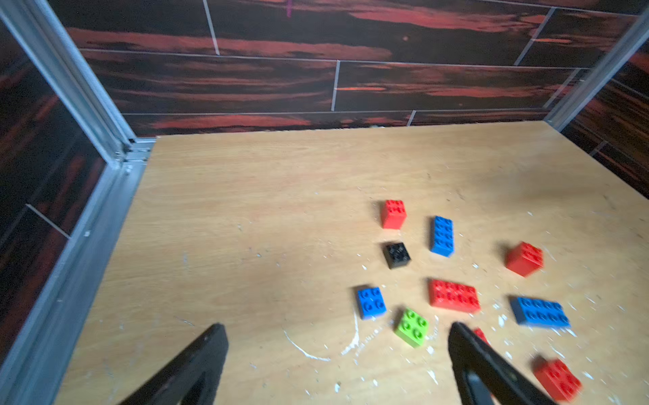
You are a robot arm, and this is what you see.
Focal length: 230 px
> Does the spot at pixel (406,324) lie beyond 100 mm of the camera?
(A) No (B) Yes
B
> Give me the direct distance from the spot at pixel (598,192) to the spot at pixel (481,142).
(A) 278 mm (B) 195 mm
A
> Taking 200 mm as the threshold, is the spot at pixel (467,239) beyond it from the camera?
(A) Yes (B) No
A
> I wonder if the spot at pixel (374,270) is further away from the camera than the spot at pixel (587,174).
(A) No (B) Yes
A
